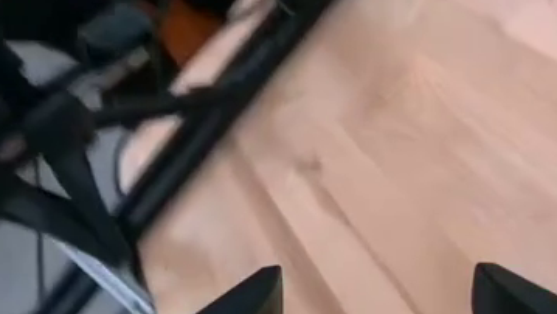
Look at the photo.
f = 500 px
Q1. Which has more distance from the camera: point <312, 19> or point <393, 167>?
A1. Point <312, 19>.

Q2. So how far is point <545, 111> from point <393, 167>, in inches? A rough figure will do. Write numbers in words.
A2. Five inches.

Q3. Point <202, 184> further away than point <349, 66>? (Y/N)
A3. Y.

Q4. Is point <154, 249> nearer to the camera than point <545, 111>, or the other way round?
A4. Point <545, 111>.

